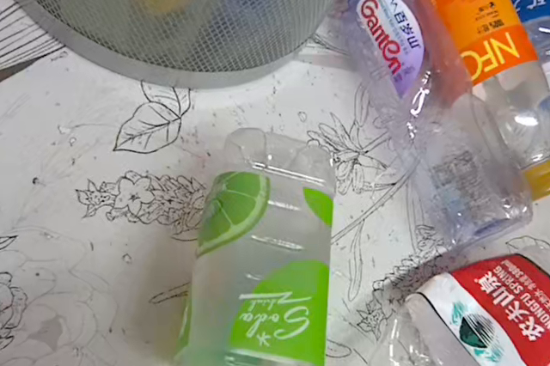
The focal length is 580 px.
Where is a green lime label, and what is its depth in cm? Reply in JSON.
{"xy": [278, 327], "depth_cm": 22.8}
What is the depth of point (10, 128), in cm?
28.1
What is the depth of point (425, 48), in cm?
33.5
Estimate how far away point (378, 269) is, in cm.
32.6
